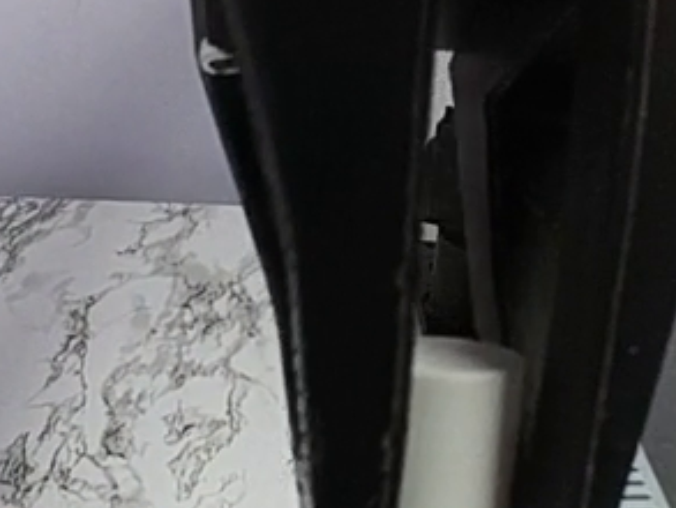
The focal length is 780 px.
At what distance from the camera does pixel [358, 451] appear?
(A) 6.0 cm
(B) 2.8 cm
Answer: A
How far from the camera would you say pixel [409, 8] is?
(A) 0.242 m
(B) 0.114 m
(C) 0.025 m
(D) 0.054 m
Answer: D
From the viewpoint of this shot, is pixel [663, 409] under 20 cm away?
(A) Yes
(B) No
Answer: B
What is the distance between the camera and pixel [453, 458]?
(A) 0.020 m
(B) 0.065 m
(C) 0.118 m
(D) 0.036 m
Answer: B
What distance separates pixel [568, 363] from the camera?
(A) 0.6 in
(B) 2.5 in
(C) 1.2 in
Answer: B
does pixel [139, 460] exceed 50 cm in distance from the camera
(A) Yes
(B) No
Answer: B
